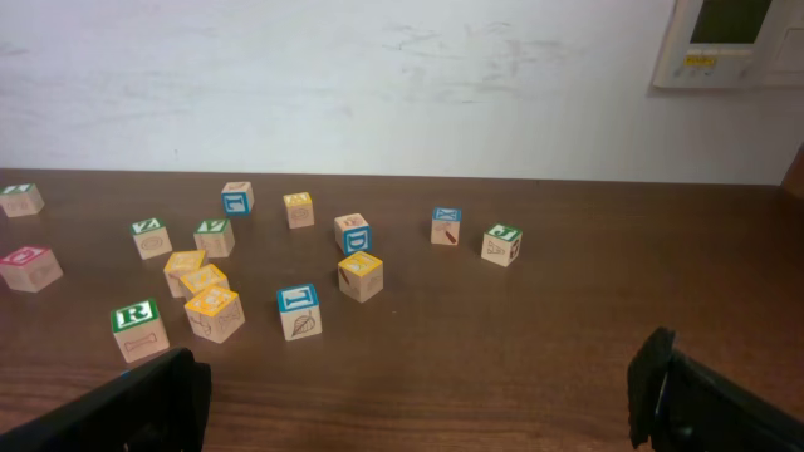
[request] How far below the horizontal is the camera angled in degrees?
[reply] Roughly 30 degrees
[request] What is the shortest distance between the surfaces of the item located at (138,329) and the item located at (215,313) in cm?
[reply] Roughly 1.7 cm
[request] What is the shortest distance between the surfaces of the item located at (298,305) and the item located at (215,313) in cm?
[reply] Roughly 3.1 cm
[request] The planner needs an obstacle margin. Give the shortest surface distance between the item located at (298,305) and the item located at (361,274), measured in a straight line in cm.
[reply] Roughly 3.7 cm
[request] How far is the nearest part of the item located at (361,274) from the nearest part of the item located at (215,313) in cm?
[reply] Roughly 8.6 cm
